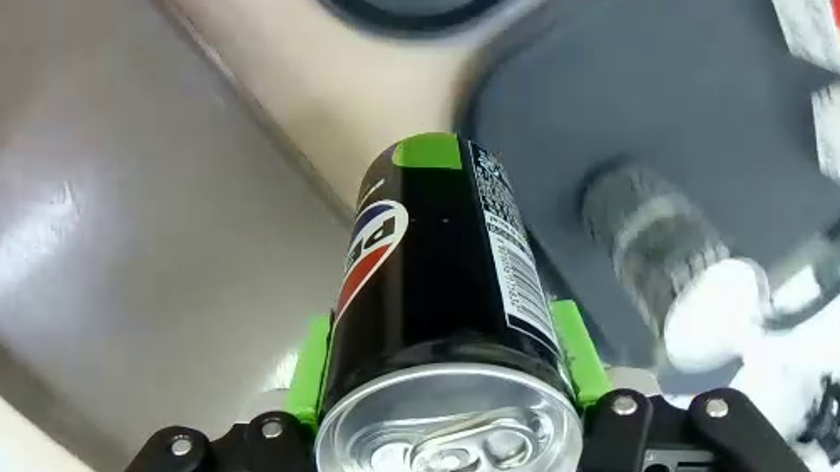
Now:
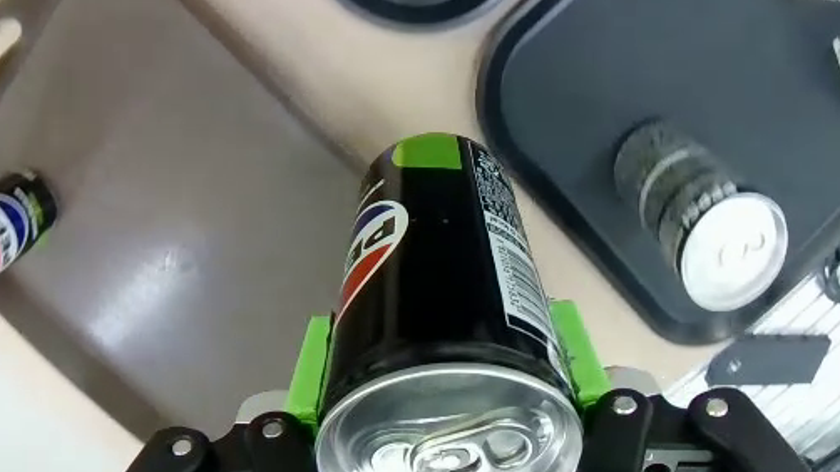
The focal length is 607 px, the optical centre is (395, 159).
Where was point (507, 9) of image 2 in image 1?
[497, 27]
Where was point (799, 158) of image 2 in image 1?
[758, 209]
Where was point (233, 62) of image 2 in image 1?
[179, 49]
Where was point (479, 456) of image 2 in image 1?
moved
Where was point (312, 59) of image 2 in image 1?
[270, 55]
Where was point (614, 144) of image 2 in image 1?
[583, 181]
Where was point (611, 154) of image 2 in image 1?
[578, 190]
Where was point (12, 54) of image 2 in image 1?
out of view
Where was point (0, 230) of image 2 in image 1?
out of view
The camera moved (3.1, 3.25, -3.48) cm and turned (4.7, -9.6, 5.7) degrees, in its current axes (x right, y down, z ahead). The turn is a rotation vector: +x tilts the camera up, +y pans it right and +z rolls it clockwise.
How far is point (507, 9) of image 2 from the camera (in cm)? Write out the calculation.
Same point in image 1: (497, 27)
Lens distortion: small
With the camera's turn undone = (497, 27) rotated by (-4.7, 9.6, -5.7) degrees = (591, 59)
Disparity in x = 591 − 507 = 84 px
Pixels from centre = 591 − 395 = 196 px
Depth = (focal length × move right − pixels from centre × move ahead) / disparity = (607 × 3.1 − 196 × (-3.48)) / 84 = (1881.7 − (-682.08)) / 84 = 2563.78 / 84 = 30.5 cm
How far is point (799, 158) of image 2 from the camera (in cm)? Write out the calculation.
Same point in image 1: (758, 209)
Lens distortion: too large to triangulate
Depth ≈ 32.8 cm
